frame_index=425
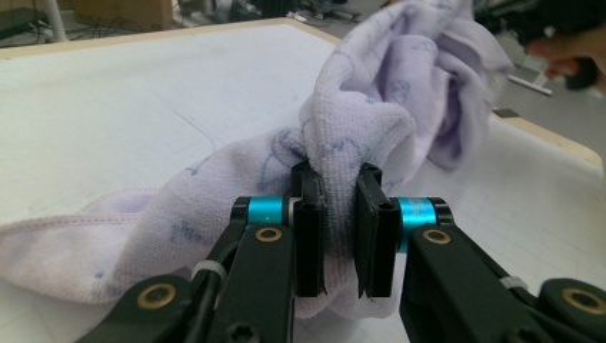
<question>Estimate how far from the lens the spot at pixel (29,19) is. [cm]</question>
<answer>171.2 centimetres.</answer>
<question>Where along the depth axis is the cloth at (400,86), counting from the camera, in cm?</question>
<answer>16.8 centimetres.</answer>
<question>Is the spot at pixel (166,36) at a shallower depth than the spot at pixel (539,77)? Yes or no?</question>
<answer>Yes.</answer>
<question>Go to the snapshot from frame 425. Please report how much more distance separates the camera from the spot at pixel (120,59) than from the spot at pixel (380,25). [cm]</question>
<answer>16.5 centimetres.</answer>
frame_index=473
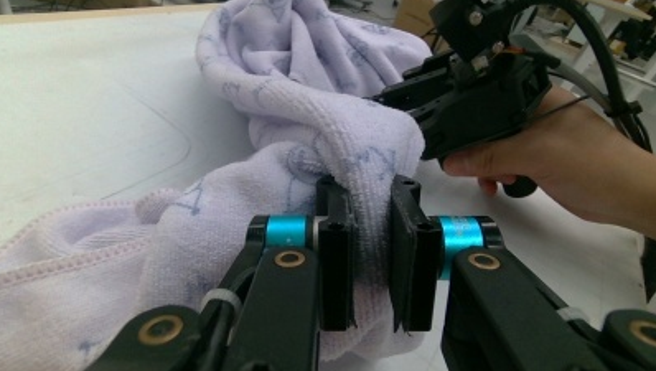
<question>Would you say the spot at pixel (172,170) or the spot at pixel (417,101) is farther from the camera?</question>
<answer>The spot at pixel (417,101).</answer>
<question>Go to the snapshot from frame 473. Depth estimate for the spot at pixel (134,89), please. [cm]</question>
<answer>27.1 centimetres.</answer>
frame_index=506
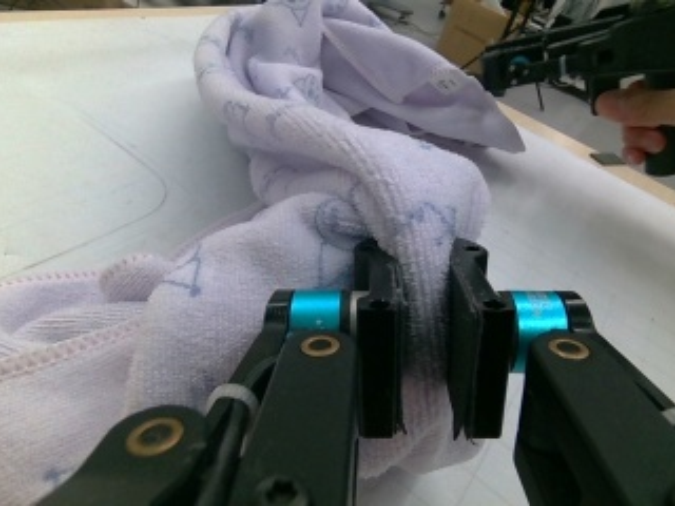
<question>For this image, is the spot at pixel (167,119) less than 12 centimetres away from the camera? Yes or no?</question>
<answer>No.</answer>
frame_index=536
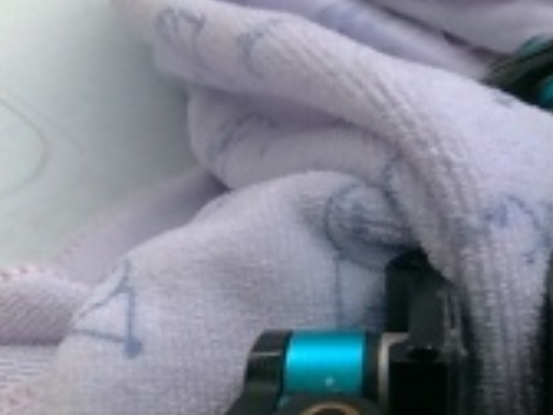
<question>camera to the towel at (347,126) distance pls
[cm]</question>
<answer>12.9 centimetres.</answer>
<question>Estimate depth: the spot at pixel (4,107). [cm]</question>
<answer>25.4 centimetres.</answer>
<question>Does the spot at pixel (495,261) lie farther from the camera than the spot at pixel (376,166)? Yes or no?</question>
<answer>No.</answer>
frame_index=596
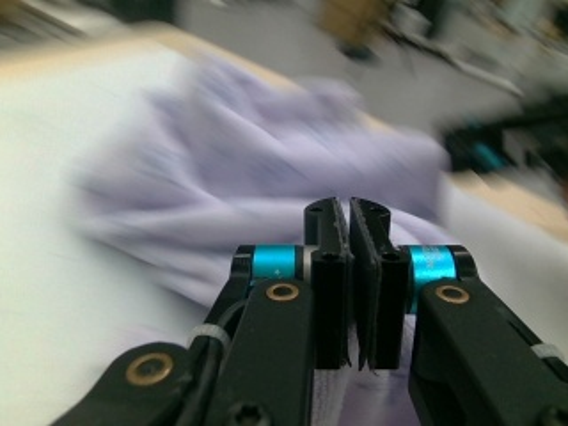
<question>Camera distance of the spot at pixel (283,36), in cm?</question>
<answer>240.4 centimetres.</answer>
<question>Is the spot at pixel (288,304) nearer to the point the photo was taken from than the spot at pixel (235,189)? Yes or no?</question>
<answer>Yes.</answer>
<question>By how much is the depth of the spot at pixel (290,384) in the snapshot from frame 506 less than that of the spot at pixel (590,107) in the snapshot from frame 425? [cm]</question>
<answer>255.0 centimetres.</answer>
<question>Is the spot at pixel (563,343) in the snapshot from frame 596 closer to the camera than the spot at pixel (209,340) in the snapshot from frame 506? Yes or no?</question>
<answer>No.</answer>
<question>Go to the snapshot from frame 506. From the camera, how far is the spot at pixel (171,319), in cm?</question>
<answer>9.9 centimetres.</answer>
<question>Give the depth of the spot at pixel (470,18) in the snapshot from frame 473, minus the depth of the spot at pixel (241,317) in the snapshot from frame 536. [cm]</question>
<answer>8.5 centimetres.</answer>
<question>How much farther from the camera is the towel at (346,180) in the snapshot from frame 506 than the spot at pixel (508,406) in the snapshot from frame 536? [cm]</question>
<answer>3.1 centimetres.</answer>
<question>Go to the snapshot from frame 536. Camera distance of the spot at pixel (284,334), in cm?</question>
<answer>8.7 centimetres.</answer>
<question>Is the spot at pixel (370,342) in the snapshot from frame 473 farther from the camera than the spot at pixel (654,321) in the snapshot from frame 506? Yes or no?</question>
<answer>No.</answer>
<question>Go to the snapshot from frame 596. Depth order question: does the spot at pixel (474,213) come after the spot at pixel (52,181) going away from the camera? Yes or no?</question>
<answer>Yes.</answer>
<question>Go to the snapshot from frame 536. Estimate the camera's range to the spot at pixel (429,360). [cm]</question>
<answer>7.5 centimetres.</answer>
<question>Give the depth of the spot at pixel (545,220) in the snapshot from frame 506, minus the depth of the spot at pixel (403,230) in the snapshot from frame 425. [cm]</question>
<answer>23.1 centimetres.</answer>
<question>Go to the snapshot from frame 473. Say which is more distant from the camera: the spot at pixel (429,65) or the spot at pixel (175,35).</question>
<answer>The spot at pixel (175,35).</answer>
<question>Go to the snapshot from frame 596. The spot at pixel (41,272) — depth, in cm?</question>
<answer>20.0 centimetres.</answer>
